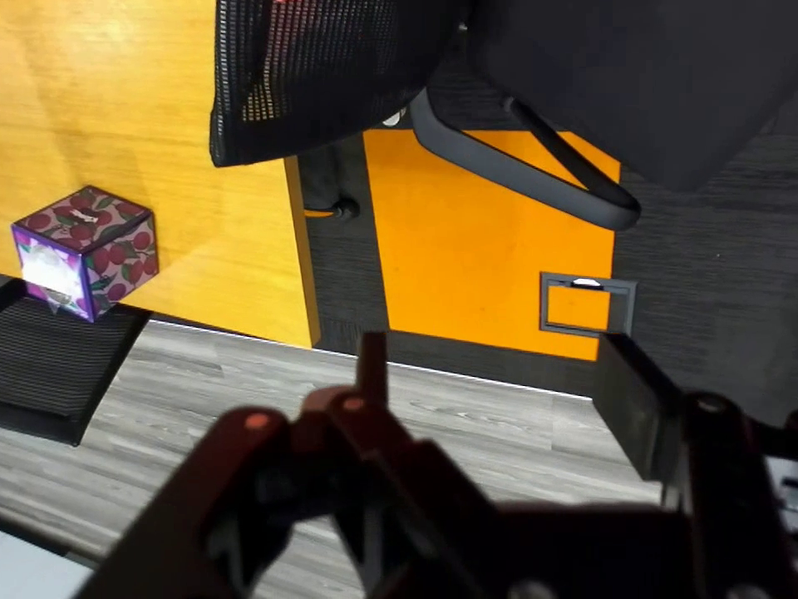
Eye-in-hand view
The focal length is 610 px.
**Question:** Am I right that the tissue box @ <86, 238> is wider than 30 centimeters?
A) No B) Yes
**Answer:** A

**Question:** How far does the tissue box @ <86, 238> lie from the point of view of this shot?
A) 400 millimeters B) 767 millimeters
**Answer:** B

